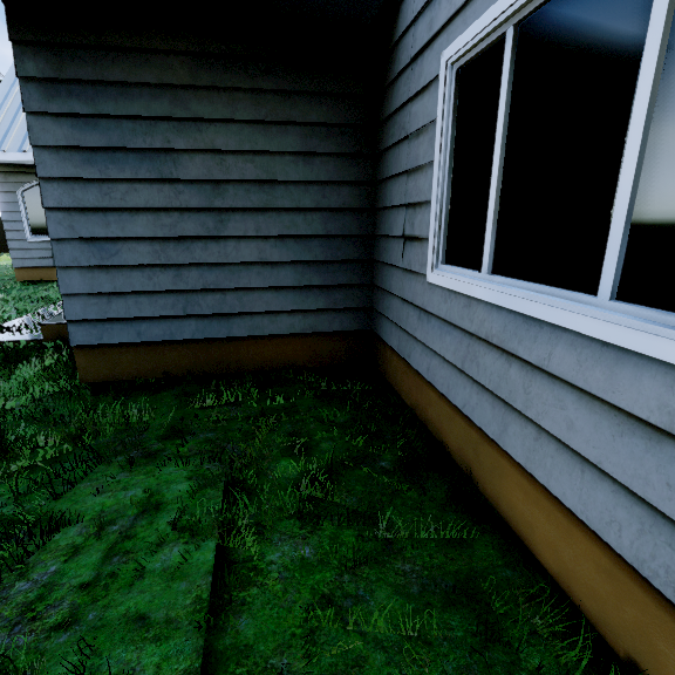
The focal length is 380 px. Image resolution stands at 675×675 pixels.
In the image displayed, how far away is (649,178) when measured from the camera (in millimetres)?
1209

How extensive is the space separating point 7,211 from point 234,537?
1234 cm

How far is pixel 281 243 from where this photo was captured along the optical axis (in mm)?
3637

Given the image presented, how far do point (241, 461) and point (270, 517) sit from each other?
0.49 meters

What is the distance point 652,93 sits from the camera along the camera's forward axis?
3.82ft

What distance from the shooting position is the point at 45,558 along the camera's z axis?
5.95 ft

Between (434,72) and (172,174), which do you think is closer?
(434,72)

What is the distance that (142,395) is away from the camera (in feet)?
11.5

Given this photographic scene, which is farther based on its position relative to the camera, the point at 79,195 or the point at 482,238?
the point at 79,195

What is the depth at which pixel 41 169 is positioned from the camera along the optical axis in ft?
10.00

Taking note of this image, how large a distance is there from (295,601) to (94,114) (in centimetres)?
380

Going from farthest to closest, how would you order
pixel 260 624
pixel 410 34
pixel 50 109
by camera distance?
pixel 50 109 > pixel 410 34 > pixel 260 624

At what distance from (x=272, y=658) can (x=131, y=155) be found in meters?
3.63

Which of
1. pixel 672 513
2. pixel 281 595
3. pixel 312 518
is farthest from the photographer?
pixel 312 518

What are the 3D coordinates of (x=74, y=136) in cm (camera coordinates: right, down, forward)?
(-221, -169, 303)

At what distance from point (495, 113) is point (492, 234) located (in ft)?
2.01

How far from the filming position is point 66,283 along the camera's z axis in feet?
10.9

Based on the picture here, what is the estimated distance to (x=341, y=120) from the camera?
11.2ft

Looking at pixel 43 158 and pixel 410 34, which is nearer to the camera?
pixel 410 34

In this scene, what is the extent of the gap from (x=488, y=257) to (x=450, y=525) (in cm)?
142

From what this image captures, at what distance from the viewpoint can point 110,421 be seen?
9.99 feet

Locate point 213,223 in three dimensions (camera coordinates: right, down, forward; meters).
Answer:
(-1.16, -1.08, 3.45)

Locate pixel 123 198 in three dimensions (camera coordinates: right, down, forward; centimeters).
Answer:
(-190, -124, 324)
